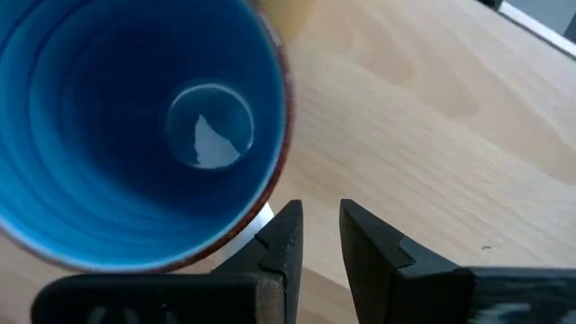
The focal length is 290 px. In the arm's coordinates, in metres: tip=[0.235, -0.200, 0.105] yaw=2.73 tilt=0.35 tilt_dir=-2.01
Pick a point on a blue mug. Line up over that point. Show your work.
Blue mug: pixel (171, 98)
Spot straight below the gripper: (309, 192)
Error right in the picture ≈ -0.080 m
Error up in the picture ≈ 0.054 m
Picture right, in the arm's axes = (cos(yaw), sin(yaw)) = (cos(2.73), sin(2.73)) = (-0.916, 0.400)
Picture up, in the arm's axes = (-sin(yaw), cos(yaw)) = (-0.400, -0.916)
Move = error right · picture right + error up · picture up = -0.080 · (-0.916, 0.400) + 0.054 · (-0.400, -0.916) = (0.052, -0.081) m
New position = tip + move = (0.235, -0.200) + (0.052, -0.081) = (0.287, -0.281) m
Length of the move = √(0.052² + (-0.081)²) = 0.096 m
Lined up to begin with (within 0.02 m)? 0.096 ≥ 0.02, so no
